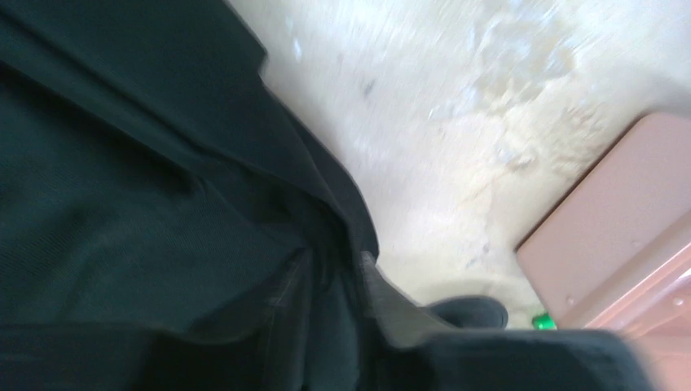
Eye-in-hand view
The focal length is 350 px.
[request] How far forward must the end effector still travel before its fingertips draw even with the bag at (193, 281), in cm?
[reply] Something like 3.9 centimeters.
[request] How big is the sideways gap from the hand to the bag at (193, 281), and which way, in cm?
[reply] About 10.2 centimeters to the left.
